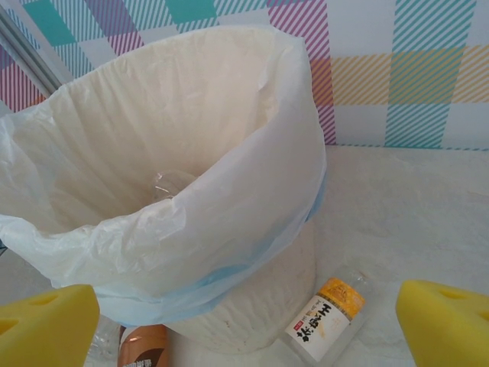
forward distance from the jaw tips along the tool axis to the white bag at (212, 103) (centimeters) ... 31.0
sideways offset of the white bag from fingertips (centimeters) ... left: 3.8
